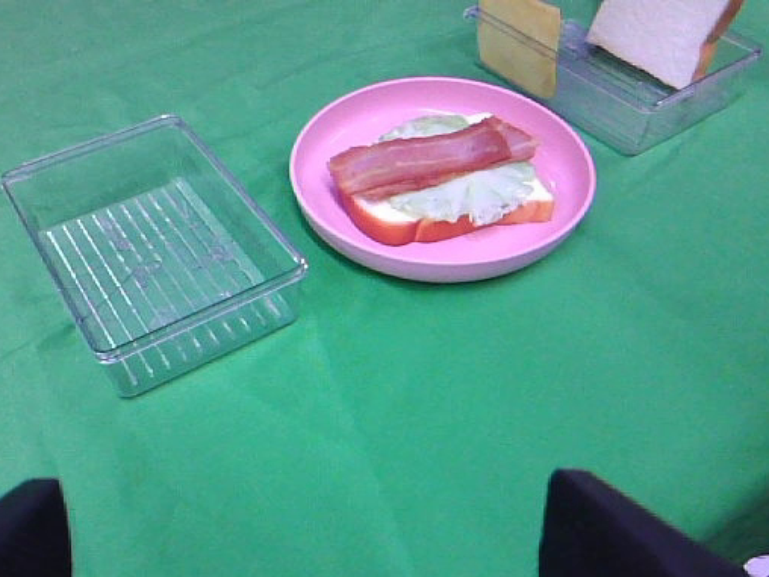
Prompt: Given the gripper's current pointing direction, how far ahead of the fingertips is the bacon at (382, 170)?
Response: 0.420 meters.

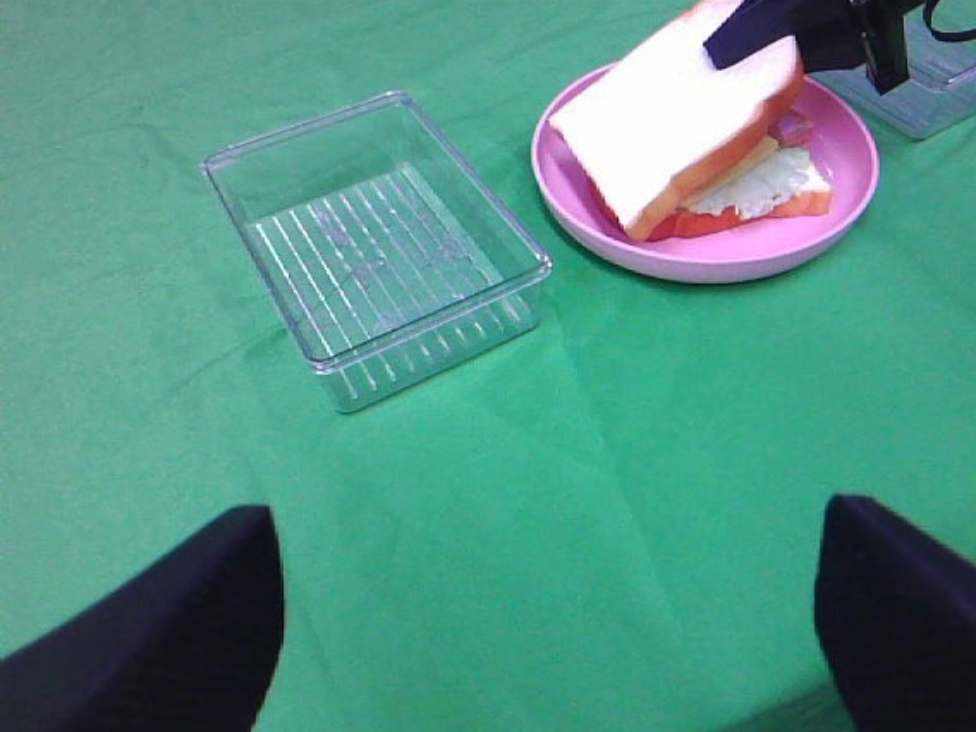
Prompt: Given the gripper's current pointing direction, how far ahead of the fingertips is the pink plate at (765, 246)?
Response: 0.386 meters.

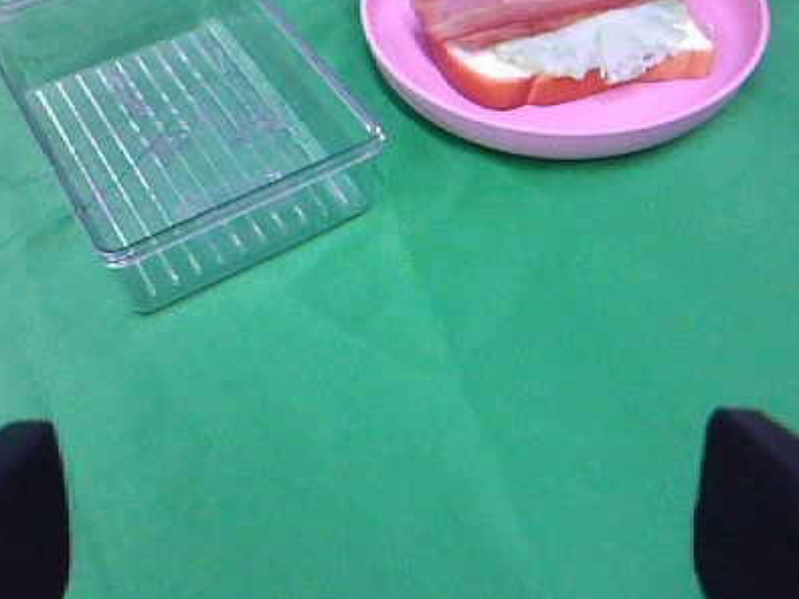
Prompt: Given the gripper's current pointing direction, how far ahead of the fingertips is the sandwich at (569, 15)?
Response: 0.419 meters.

